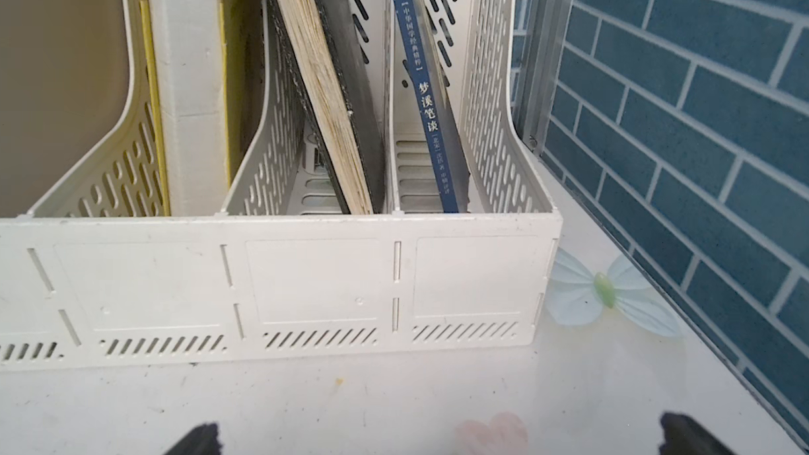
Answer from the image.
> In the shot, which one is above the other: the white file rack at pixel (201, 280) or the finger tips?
the white file rack at pixel (201, 280)
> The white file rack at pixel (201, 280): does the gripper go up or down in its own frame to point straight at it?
down
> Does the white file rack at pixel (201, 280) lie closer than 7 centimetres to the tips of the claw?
no
